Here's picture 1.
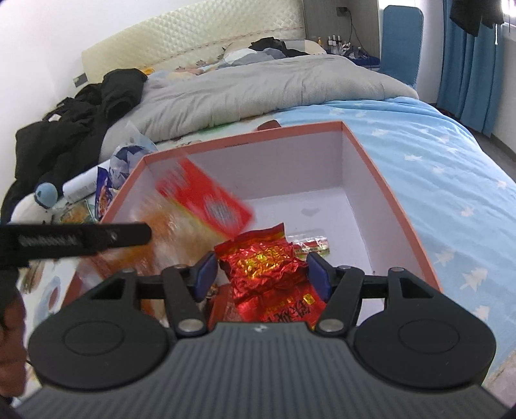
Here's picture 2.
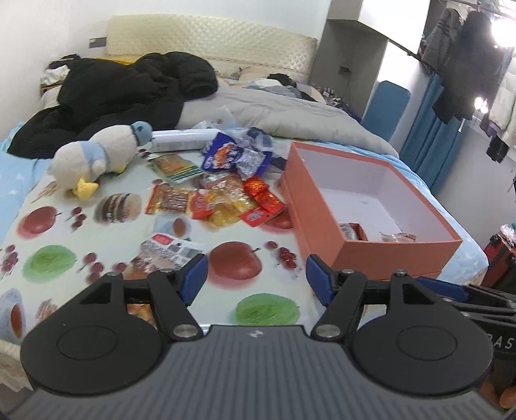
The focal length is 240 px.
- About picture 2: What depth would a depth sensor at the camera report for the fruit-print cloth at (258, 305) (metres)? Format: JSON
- {"result_m": 0.32}
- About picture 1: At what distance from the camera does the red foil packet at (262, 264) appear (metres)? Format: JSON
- {"result_m": 0.13}
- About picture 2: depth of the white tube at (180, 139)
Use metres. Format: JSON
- {"result_m": 0.61}
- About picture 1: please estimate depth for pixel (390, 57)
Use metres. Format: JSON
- {"result_m": 1.21}
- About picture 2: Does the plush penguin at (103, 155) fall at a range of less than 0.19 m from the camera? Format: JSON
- {"result": false}
